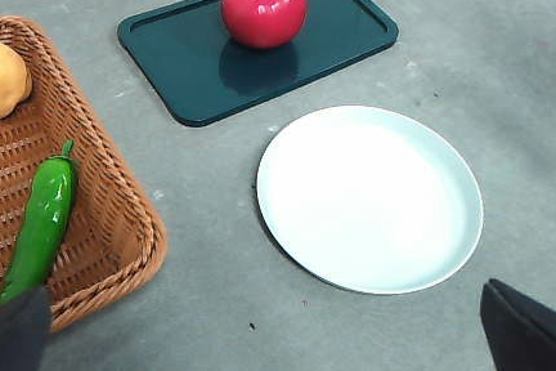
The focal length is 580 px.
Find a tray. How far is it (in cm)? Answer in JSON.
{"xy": [342, 30], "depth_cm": 62.7}
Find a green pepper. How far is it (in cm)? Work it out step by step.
Position in the image: (41, 223)
Edges: (21, 219), (64, 232)
Size in the image = sqrt((64 - 21)^2 + (232 - 219)^2) = 45 px
Physical size: about 3.1 cm
Depth = focal length * physical size / size in the image = 580 * 3.1 / 45 = 40.0 cm
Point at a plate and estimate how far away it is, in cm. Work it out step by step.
Position in the image: (371, 199)
Edges: (258, 200), (483, 200)
Size in the image = 483 - 258 = 225 px
Physical size: about 18.8 cm
Depth = focal length * physical size / size in the image = 580 * 18.8 / 225 = 48.5 cm
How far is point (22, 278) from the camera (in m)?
0.392
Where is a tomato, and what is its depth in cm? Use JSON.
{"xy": [265, 7], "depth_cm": 54.9}
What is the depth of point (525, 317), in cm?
10.2
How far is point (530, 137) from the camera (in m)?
0.555
